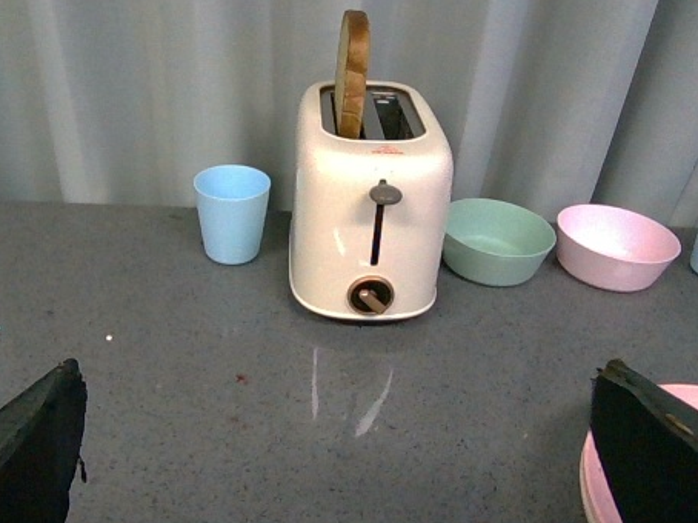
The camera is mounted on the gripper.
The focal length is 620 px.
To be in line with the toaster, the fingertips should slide 6.5 cm to the right.
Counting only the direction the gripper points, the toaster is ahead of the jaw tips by 35.5 cm.
